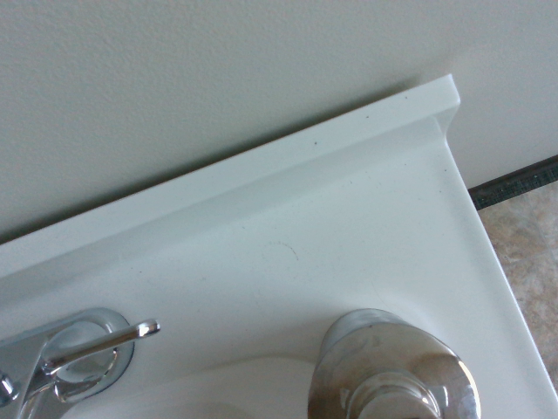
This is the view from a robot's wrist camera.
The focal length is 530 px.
**How much deeper does point (208, 278) sit in the image than point (352, 397)? Give it in centimeters. Return JSON.**
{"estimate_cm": 16.5}

**Let me know the depth of point (418, 227). Give it in centimeters. Return JSON.**
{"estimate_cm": 33.7}

**How far do you reckon point (418, 227) is from point (48, 373)? Give it in centimeters. Return JSON.**
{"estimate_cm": 23.1}

**How much distance separates the camera from point (416, 316)? Give it in centimeters. Return JSON.**
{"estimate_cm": 33.0}

**I want to know how far point (232, 175) is from the camera. Give it in centimeters. Return JSON.**
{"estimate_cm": 28.9}

